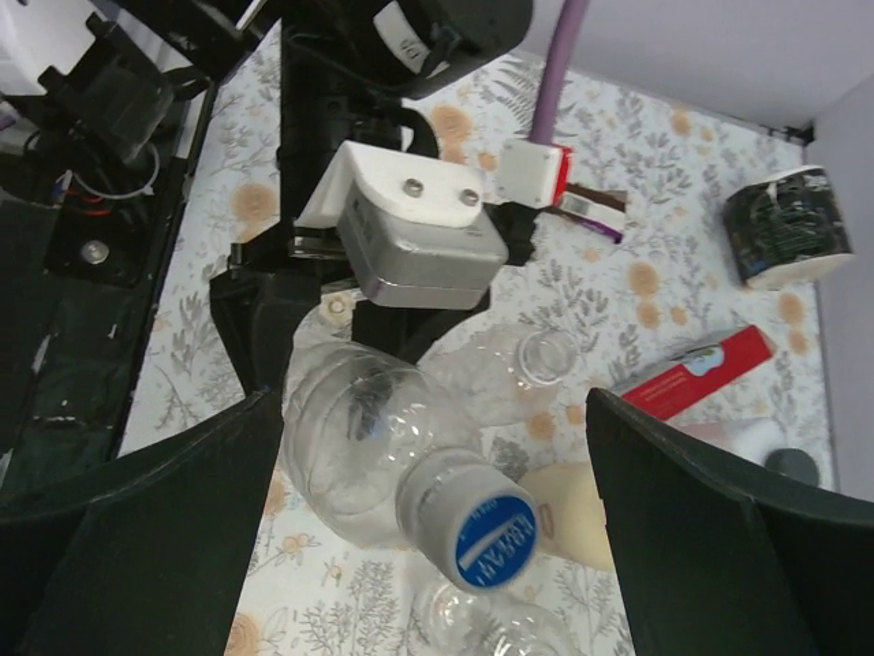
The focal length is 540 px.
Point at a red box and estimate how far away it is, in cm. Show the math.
Location: (717, 361)
Edge pixels: (685, 351), (709, 394)
Span in pixels = √((709 - 685)² + (394 - 351)²) = 49 px
Real span ≈ 4.6 cm
Depth = focal length × real span / span in pixels = 540 × 4.6 / 49 = 50.7 cm
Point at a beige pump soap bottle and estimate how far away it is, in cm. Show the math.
Location: (563, 488)
Edge pixels: (553, 464), (581, 563)
Span in pixels = √((581 - 553)² + (563 - 464)²) = 103 px
Real span ≈ 7.8 cm
Depth = focal length × real span / span in pixels = 540 × 7.8 / 103 = 40.9 cm
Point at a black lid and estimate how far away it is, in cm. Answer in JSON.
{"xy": [794, 463], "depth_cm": 35.3}
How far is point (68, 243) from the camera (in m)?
0.432
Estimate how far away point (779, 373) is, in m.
0.599
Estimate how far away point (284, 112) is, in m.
0.235
